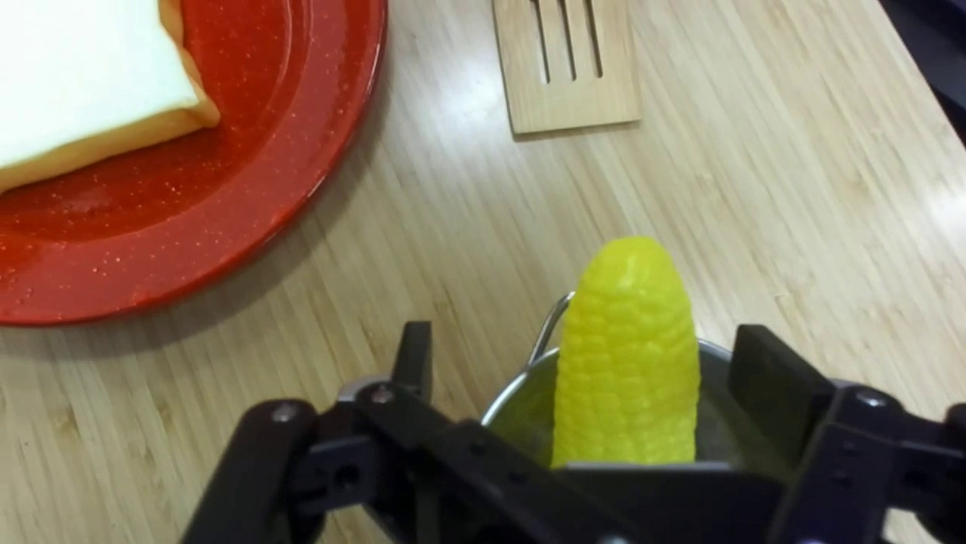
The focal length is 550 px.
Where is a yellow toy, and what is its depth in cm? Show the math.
Position in the image: (630, 355)
Endpoints: (559, 349), (698, 356)
Span in the image = √((698 − 559)² + (356 − 349)²) = 139 px
True span ≈ 3.7 cm
Distance = focal length × true span / span in the image = 550 × 3.7 / 139 = 14.6 cm
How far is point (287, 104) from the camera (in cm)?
23.8
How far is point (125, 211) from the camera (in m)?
0.24
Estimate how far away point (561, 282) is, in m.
0.24
